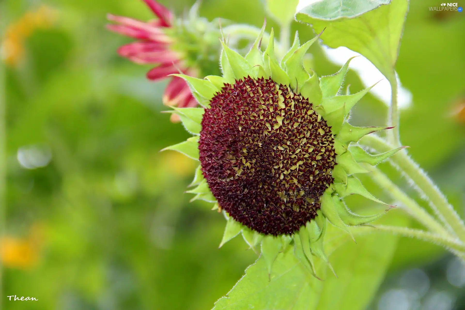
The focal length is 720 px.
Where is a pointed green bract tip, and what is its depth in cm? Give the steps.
Position in the image: (200, 86)
Endpoints: (170, 74), (215, 94)
Apparent span = √((215 - 170)² + (94 - 74)²) = 49 px
Real span ≈ 2.3 cm
Depth = focal length × real span / apparent span = 720 × 2.3 / 49 = 33.8 cm
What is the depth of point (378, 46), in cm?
34.5
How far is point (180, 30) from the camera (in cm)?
40.9
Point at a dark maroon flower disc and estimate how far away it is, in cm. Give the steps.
Position in the image: (266, 155)
Endpoints: (239, 80), (294, 231)
Apparent span = √((294 - 239)² + (231 - 80)²) = 161 px
Real span ≈ 7.1 cm
Depth = focal length × real span / apparent span = 720 × 7.1 / 161 = 31.8 cm
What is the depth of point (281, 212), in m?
0.321
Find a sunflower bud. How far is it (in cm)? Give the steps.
Position in the image: (277, 150)
Endpoints: (223, 42), (329, 265)
Apparent span = √((329 - 223)² + (265 - 42)²) = 247 px
Real span ≈ 11.0 cm
Depth = focal length × real span / apparent span = 720 × 11.0 / 247 = 32.1 cm
